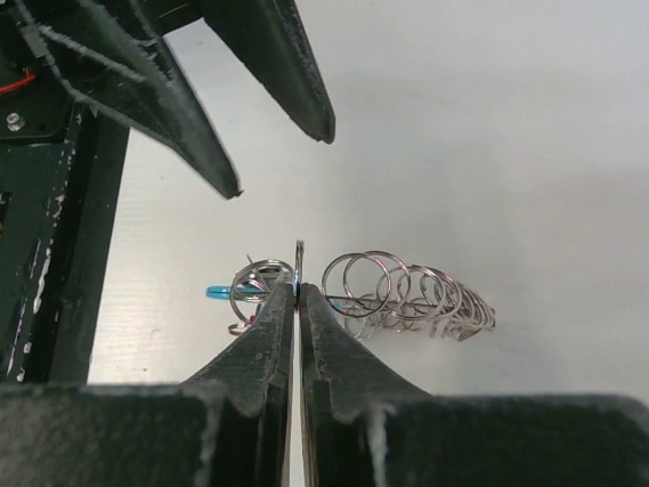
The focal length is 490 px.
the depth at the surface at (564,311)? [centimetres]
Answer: 32.1
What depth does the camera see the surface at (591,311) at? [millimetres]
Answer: 322
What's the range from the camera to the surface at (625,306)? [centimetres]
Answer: 32.4
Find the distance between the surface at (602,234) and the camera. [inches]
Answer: 13.7
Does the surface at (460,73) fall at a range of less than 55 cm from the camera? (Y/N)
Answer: Y
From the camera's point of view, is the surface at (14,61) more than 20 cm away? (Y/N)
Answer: Y
